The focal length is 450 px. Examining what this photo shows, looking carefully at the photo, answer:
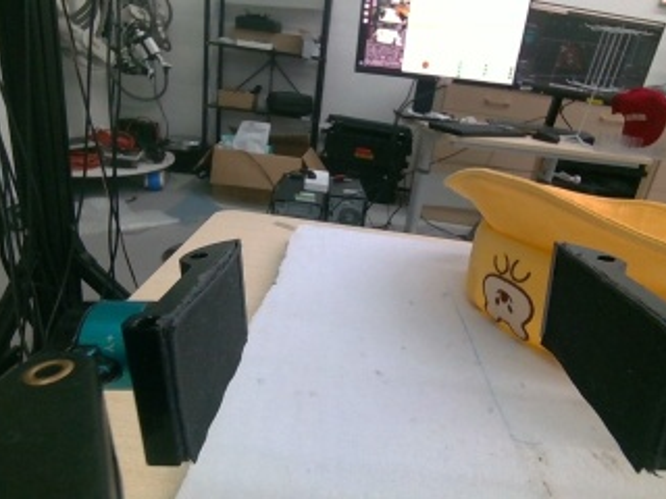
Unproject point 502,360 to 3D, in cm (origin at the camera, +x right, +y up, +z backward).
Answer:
(10.1, -6.6, -26.4)

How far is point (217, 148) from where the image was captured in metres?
2.520

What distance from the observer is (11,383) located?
0.062 meters

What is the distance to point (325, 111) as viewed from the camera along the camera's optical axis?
123.47 inches

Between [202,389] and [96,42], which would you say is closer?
[202,389]

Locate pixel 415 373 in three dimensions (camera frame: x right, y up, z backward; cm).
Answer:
(4.5, -6.7, -24.3)

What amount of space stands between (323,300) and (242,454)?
13.8 cm

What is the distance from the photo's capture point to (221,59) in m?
3.129

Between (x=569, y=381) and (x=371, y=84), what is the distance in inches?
119.29

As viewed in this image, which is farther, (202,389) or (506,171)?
(506,171)

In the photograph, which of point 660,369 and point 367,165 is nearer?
point 660,369

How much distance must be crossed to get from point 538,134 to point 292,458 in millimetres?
1749

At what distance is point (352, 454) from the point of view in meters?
0.188

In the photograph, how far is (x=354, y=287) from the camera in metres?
0.331

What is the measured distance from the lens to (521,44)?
1.664 m

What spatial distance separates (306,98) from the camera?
294.3 cm

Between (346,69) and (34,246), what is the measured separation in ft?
8.126

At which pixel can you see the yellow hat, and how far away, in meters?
(642, 244), 0.214 meters
